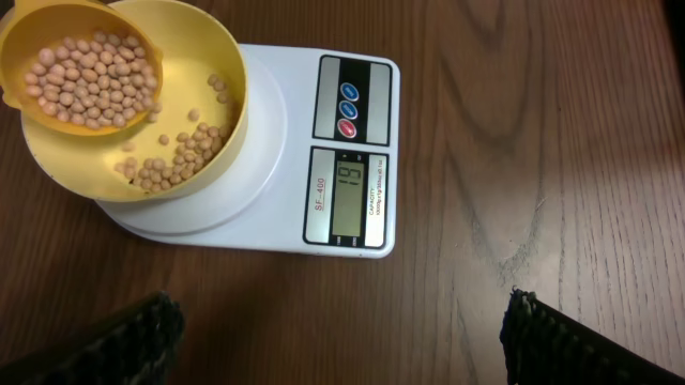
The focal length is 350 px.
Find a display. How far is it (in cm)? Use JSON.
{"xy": [348, 169], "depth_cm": 24.4}
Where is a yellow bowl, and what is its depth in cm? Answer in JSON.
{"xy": [77, 159], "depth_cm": 19.5}
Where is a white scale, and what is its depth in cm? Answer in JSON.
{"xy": [301, 198], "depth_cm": 23.6}
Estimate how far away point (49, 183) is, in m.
0.26
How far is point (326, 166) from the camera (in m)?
0.24
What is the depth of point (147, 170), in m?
0.21
